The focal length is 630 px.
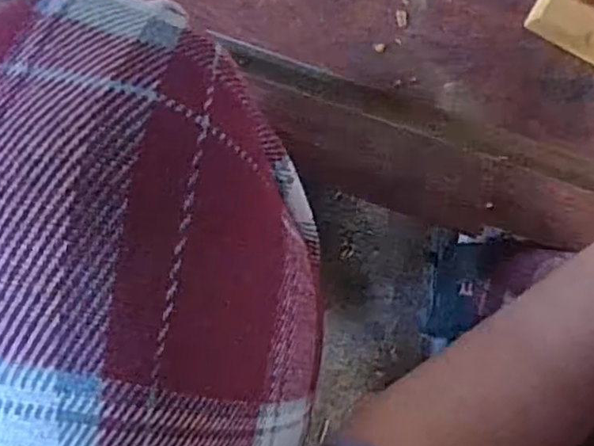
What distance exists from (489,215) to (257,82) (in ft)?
0.58

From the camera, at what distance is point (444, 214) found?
43.1 centimetres

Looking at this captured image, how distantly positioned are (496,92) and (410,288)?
0.25 meters

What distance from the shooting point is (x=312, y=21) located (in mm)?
415

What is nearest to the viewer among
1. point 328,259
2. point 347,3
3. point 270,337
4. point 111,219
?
point 111,219

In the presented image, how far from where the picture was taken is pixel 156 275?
0.13 metres

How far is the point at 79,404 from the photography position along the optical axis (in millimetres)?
142

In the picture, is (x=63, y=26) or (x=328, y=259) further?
(x=328, y=259)

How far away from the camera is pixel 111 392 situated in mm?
142

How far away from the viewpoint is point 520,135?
42.4 cm

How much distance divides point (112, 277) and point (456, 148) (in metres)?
0.33

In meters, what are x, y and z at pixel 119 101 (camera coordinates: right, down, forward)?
(-0.039, -0.026, 0.133)

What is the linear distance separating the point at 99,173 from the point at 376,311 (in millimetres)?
519

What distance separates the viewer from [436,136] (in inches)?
16.70

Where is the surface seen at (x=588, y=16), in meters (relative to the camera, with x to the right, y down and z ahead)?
(0.177, -0.127, 0.390)

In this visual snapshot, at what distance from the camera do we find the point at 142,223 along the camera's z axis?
0.430ft

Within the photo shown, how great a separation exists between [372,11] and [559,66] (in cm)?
12.6

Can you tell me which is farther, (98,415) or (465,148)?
(465,148)

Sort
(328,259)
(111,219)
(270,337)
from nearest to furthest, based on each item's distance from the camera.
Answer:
(111,219), (270,337), (328,259)

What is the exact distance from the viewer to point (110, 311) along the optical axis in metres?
0.13

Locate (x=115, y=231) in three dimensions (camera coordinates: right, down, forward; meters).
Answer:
(-0.038, 0.002, 0.129)

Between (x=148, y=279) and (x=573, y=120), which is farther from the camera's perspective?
(x=573, y=120)
